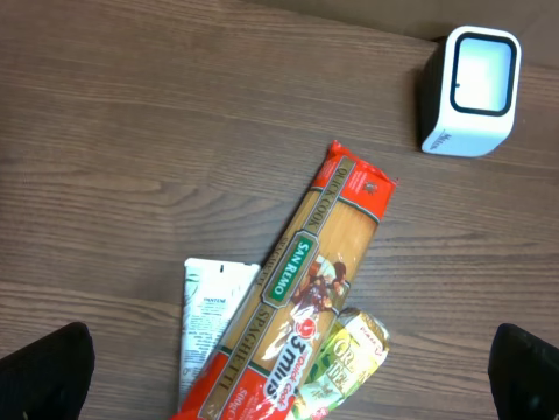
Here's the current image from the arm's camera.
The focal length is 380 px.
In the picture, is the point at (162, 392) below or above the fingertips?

In the picture, the point at (162, 392) is below the fingertips.

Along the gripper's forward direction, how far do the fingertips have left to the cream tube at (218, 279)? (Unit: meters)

0.233 m from the fingertips.

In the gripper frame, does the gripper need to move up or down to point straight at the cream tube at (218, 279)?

Go down.

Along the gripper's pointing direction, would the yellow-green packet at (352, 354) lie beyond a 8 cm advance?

yep

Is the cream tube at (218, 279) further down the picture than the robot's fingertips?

Nope.

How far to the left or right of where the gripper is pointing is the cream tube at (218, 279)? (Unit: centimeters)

Estimate: 6.7 cm to the left.

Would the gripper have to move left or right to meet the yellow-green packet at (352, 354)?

Going by the photo, right.

